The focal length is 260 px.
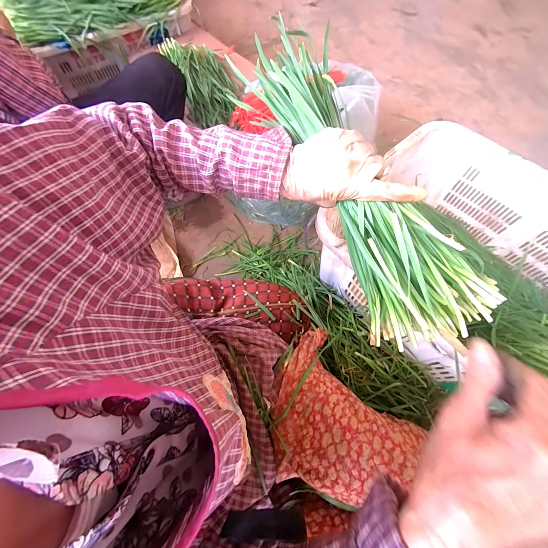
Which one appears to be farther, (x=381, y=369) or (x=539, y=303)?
(x=539, y=303)

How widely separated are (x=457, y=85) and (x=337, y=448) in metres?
1.70

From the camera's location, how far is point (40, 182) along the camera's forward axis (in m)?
0.20

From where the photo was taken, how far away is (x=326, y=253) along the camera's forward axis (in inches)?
23.14

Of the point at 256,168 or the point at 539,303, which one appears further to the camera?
the point at 539,303

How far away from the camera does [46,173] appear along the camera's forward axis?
20.5cm

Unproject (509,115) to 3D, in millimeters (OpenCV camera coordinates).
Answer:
(1080, -726, 1132)

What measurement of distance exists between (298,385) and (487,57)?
199.6 centimetres

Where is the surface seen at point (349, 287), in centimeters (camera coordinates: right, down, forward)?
(17.6, 3.2, 60.1)

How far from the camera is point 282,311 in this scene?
57.7 cm

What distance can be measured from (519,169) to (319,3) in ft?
6.28

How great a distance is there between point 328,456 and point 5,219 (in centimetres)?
41.5

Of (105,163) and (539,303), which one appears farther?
(539,303)

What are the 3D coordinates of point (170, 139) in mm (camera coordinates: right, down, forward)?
(-122, -160, 307)

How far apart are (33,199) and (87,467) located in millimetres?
181

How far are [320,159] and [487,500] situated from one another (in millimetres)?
294

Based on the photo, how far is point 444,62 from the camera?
135.4cm

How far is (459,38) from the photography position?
1.42m

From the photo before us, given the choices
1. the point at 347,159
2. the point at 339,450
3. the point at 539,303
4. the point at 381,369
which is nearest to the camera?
the point at 347,159

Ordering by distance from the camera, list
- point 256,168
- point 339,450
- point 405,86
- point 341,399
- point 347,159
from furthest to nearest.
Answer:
point 405,86, point 341,399, point 339,450, point 256,168, point 347,159

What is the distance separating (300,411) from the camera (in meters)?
0.38

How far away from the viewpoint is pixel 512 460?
0.15m

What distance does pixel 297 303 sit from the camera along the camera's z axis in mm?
588
